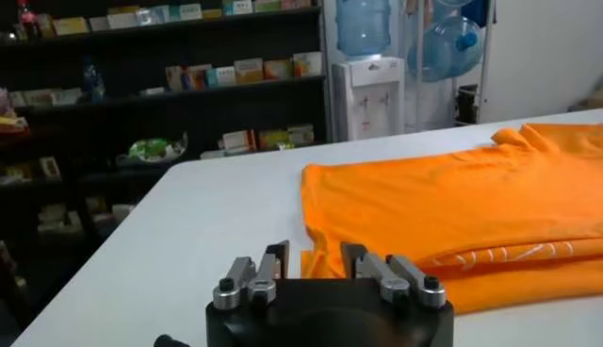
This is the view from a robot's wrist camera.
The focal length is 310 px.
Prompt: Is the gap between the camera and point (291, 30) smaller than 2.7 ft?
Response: nope

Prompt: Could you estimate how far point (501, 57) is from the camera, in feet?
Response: 6.0

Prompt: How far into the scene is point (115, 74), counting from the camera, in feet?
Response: 5.5

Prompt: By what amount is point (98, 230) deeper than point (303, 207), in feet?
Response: 4.4

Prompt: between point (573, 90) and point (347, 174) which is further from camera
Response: point (573, 90)

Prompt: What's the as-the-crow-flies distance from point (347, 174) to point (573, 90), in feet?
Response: 7.5

